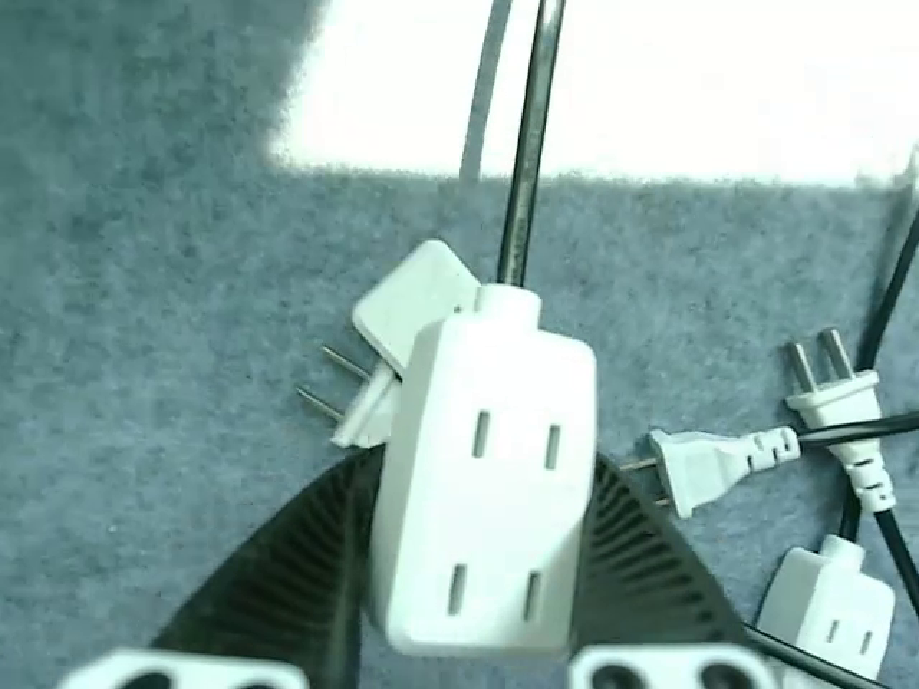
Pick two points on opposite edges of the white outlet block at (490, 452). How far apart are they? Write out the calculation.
Physical size ≈ 5.9 cm
Opposite edges: (458, 655), (516, 288)
Size in pixels = sqrt((516 - 458)^2 + (655 - 288)^2) = 372 px
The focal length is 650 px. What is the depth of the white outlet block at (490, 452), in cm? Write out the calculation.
Depth = focal length * physical size / size in pixels = 650 * 5.9 / 372 = 10.3 cm
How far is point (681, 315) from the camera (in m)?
0.197
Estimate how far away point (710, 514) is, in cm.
20.5
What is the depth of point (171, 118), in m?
0.169
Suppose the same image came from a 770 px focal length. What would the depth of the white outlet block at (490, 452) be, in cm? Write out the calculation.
Depth = focal length * physical size / size in pixels = 770 * 5.9 / 372 = 12.2 cm
